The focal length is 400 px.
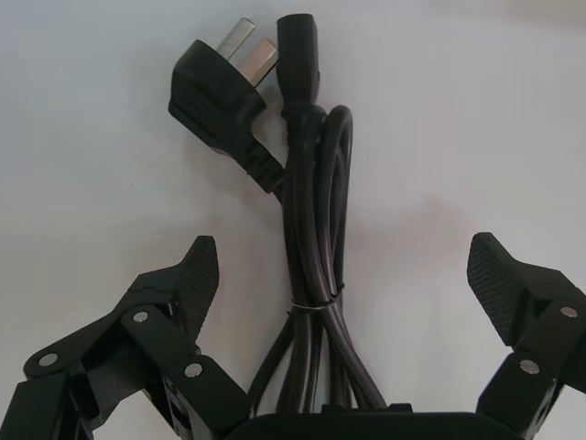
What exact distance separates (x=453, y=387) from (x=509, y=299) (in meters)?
0.092

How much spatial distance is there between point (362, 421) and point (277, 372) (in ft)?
0.392

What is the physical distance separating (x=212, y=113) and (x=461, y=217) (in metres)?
0.118

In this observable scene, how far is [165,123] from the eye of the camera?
0.591ft

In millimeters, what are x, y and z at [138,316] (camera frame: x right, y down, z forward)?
(-38, 24, 100)

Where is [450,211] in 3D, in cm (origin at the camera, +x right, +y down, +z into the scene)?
(7.3, -0.4, 18.0)

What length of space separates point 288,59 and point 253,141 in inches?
1.39

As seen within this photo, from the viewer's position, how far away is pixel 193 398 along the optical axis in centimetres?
7.5

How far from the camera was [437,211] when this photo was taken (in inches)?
7.08

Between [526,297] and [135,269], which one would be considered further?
[135,269]

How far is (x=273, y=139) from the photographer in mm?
176

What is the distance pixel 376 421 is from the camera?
2.57 inches

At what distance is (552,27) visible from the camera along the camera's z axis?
17.6 centimetres

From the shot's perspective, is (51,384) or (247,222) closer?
(51,384)

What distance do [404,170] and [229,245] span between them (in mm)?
87

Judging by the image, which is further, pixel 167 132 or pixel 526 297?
pixel 167 132

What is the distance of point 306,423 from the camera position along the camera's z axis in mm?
66

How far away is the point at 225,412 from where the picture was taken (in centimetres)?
7.1

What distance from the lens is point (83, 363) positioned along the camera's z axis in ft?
0.296

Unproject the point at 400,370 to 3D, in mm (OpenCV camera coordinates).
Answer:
(51, 72, 185)

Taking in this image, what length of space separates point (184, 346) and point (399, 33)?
15.9cm
